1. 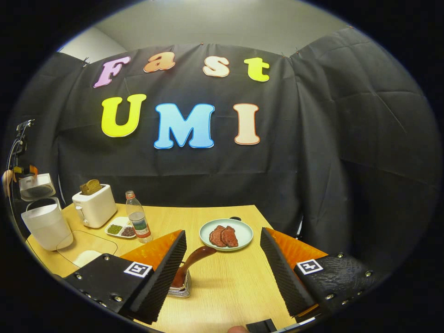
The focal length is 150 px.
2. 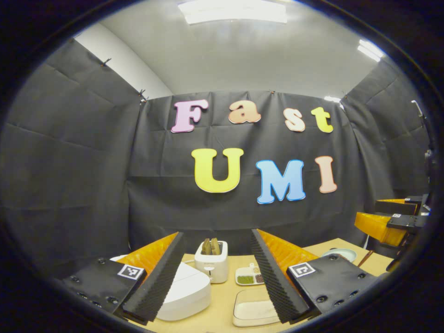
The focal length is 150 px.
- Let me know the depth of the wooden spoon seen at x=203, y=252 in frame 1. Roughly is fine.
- The camera is 0.22 m from the wooden spoon seen at x=203, y=252 in frame 1.
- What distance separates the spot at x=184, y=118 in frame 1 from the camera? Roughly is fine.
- Approximately 0.77 m.
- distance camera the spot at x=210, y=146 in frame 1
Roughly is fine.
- It's 0.80 m away.
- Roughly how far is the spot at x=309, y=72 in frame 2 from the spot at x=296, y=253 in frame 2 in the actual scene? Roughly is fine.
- ~2.93 m
